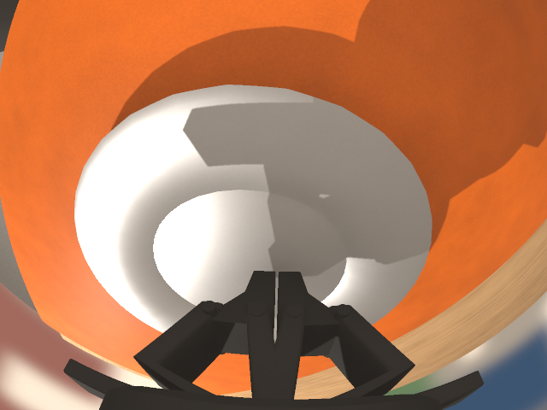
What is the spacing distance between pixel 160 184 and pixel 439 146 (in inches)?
3.73

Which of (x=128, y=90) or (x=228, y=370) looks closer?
(x=128, y=90)

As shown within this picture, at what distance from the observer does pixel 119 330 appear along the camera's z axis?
0.16 metres

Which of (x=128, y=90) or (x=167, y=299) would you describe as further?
(x=167, y=299)

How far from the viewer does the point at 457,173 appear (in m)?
0.07

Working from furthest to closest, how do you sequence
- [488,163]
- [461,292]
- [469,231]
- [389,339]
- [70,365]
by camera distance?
1. [389,339]
2. [461,292]
3. [469,231]
4. [488,163]
5. [70,365]

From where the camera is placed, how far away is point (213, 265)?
3.68 inches

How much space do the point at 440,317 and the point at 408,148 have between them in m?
0.18

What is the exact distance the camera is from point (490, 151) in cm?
6.7

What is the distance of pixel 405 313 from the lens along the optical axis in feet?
0.44

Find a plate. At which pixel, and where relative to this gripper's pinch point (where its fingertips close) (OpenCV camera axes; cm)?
[249, 204], offset (-0.9, -3.5, -1.4)

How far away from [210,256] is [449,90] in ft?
0.35

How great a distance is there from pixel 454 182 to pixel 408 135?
34 mm

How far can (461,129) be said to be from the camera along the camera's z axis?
0.06 meters

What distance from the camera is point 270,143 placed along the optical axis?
5.7 centimetres

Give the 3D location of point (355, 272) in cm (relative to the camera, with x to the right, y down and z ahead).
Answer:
(3.6, 2.9, 9.4)

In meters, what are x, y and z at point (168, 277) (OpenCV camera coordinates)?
(-0.049, 0.034, 0.099)

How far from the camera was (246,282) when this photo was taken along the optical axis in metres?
0.10
